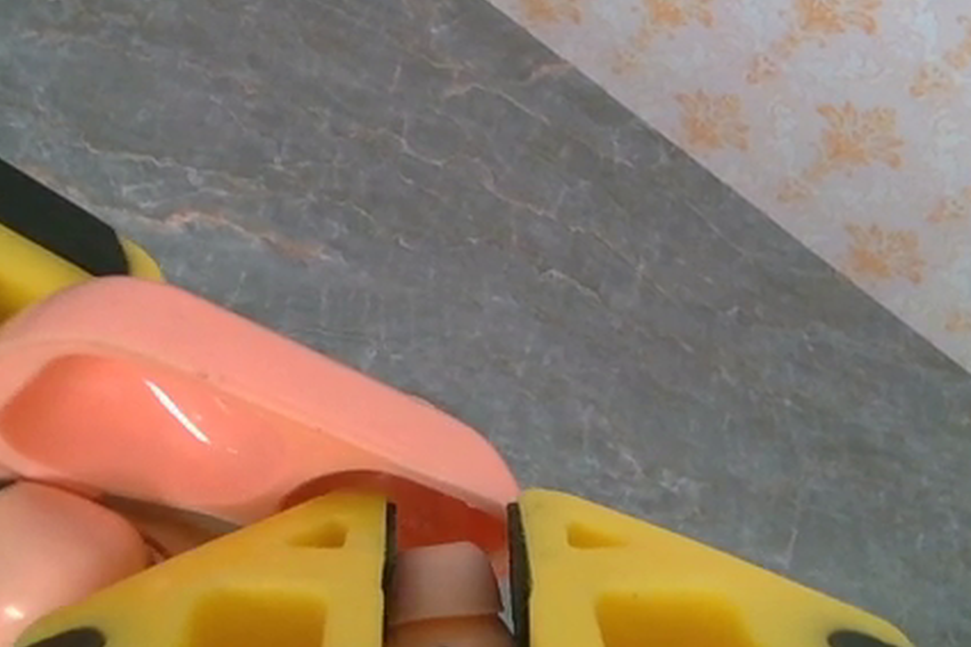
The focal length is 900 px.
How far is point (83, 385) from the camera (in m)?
0.082
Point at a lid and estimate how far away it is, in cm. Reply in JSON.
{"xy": [124, 387], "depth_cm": 8.3}
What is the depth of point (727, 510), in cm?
50.2
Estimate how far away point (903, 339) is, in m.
0.610
